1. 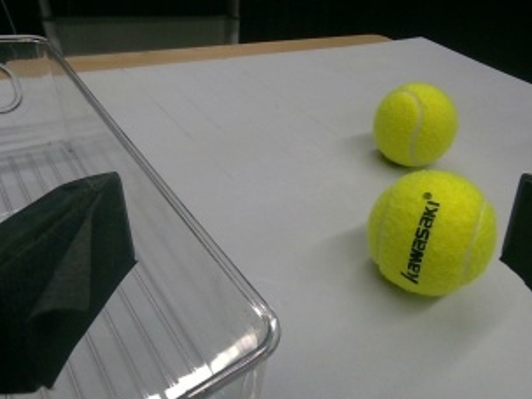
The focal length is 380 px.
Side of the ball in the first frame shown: right.
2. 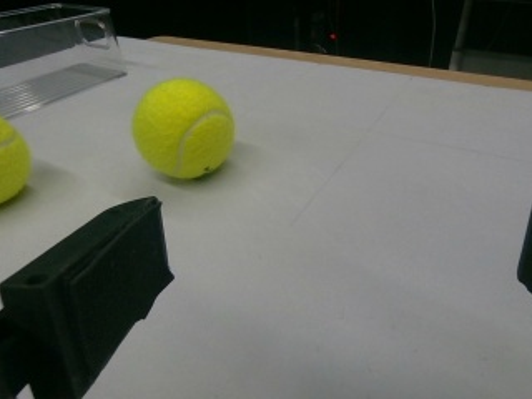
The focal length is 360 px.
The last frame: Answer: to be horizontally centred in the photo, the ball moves right.
